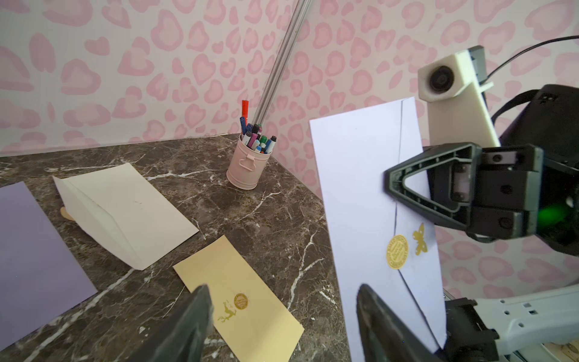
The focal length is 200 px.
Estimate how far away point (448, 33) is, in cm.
52.1
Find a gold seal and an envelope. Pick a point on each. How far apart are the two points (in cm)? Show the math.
Gold seal: at (397, 252), depth ≈ 15.7 cm
Envelope: at (115, 205), depth ≈ 36.1 cm
Offset across the image ≈ 38.7 cm
Depth offset = 36.1 − 15.7 = 20.4 cm
Distance = √(offset across the image² + depth offset²) = √(38.7² + 20.4²) = 43.7 cm
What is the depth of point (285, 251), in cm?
46.5
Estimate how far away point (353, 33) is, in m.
0.626
